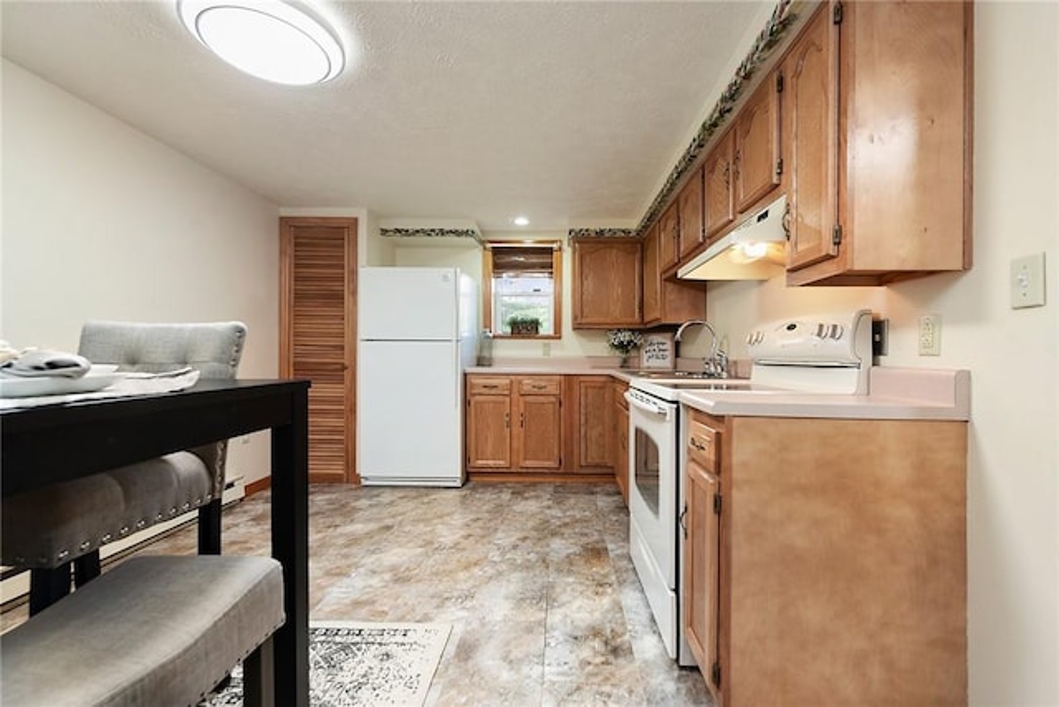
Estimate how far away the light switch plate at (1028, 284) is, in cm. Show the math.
Edges: (1028, 255), (1028, 308)
Actual size ~ 11.6 cm
Size in pixels = 308 - 255 = 53 px
Focal length ~ 460 px
Distance from the camera = focal length * actual size / size in pixels = 460 * 11.6 / 53 = 100.7 cm
